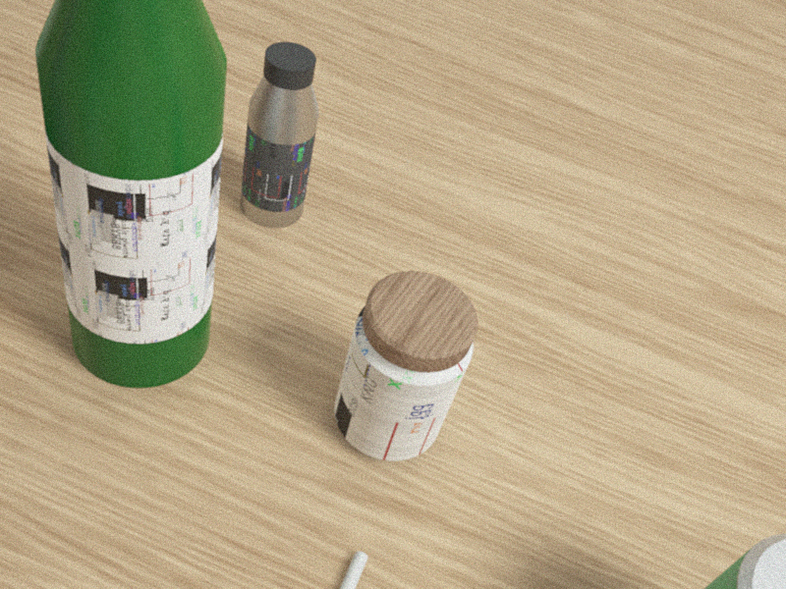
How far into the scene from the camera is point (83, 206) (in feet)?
1.194

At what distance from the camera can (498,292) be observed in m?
0.563

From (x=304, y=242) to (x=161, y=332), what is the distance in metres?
0.152

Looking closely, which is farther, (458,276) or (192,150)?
(458,276)

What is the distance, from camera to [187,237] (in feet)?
1.275

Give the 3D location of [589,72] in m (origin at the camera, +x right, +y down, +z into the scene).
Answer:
(0.184, -0.208, 0.782)

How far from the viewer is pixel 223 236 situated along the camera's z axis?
21.54 inches

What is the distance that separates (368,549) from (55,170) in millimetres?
234

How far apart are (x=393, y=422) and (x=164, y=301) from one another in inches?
5.08

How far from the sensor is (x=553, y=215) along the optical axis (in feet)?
2.066

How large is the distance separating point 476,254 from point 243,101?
22.1cm

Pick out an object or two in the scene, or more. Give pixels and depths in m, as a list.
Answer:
- bottle [280, 137]: 0.505 m

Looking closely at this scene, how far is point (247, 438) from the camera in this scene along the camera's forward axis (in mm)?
451

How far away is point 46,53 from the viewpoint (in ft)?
1.066

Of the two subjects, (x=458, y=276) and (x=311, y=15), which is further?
(x=311, y=15)

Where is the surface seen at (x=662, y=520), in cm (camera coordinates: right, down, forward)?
(15.1, 12.7, 46.8)

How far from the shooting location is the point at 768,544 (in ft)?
1.120
